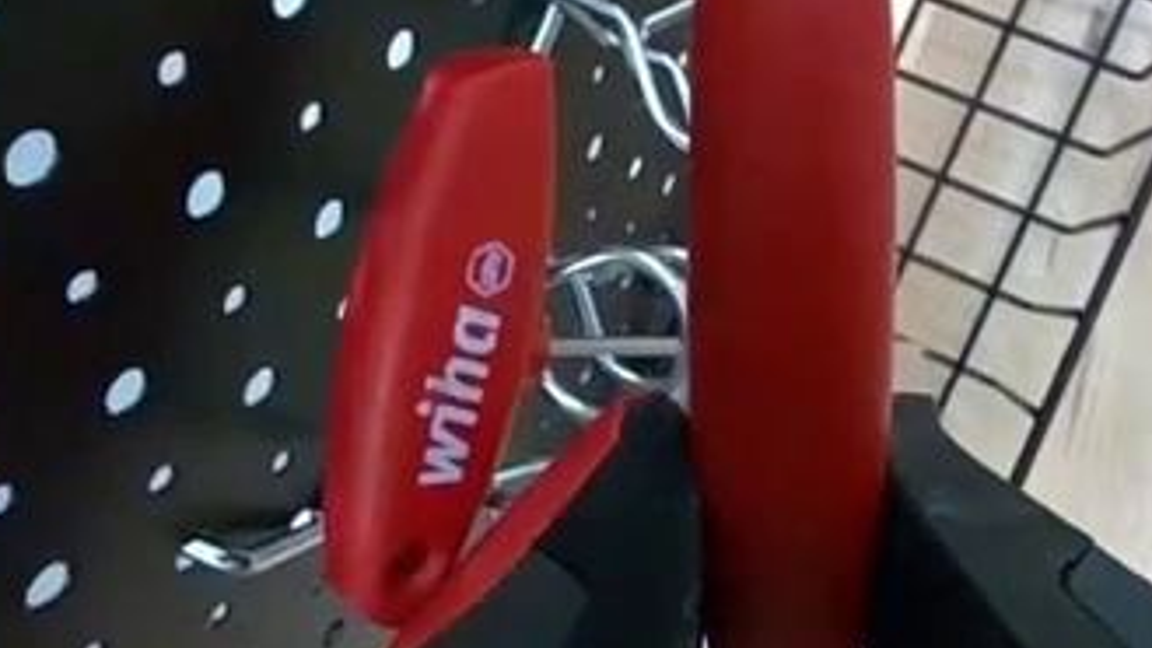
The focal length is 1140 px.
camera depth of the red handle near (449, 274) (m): 0.135
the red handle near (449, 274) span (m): 0.072
